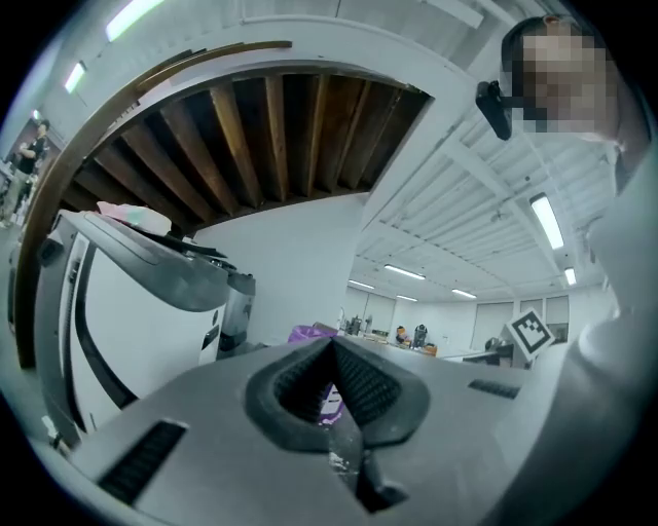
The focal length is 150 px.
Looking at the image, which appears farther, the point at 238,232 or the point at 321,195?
the point at 321,195

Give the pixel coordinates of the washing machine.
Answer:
[134,309]

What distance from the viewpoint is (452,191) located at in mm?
1480

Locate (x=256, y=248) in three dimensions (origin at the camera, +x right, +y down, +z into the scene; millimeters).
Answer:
(-715, -129, 1451)

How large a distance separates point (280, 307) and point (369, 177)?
174.1 cm

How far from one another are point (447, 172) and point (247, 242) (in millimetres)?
2238

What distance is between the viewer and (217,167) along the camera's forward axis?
94.3 cm

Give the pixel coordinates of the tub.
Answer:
(314, 334)

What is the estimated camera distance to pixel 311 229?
1.607m

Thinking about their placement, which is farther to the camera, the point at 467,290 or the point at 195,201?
the point at 467,290

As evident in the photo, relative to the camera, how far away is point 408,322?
5.567 meters

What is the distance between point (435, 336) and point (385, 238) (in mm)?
5322

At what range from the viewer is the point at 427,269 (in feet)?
12.008

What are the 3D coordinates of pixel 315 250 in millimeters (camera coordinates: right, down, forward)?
(-139, -113, 1579)

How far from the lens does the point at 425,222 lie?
2.194m

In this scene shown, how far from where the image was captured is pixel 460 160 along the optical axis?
94.5 centimetres

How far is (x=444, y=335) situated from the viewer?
16.147ft

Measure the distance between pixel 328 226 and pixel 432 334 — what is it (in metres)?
6.647

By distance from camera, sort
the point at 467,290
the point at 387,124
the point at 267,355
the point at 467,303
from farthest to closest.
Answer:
the point at 467,303 → the point at 467,290 → the point at 387,124 → the point at 267,355
